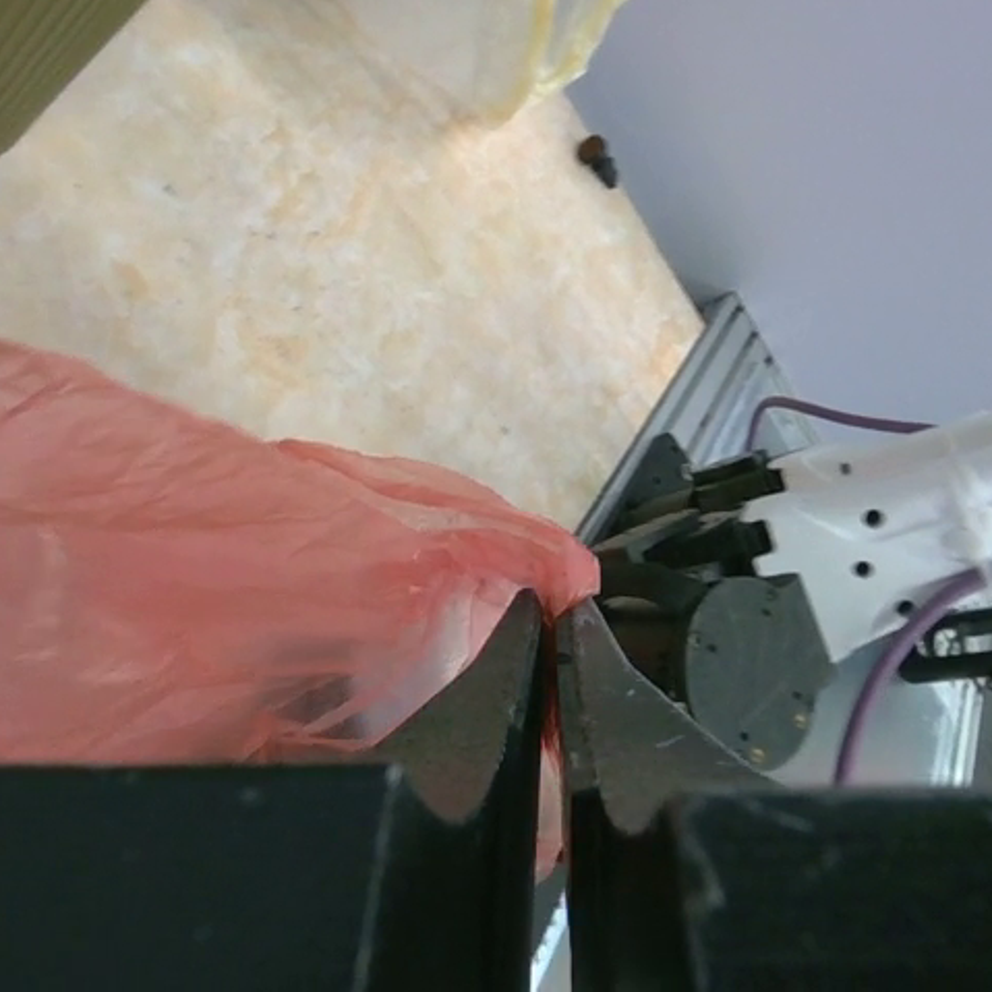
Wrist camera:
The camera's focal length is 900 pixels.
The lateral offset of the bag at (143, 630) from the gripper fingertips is 5.5 in to the left.
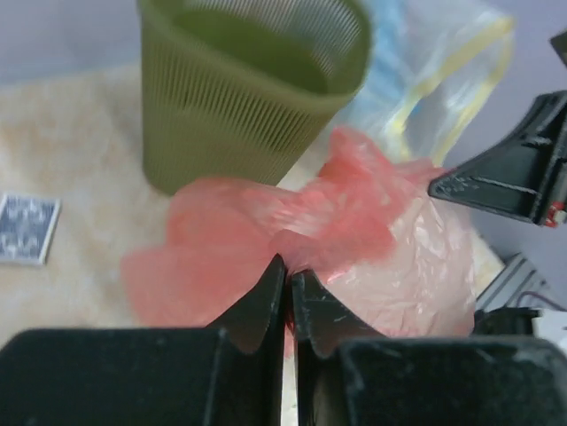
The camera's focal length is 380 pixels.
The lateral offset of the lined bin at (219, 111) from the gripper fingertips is 2.9 in to the left.
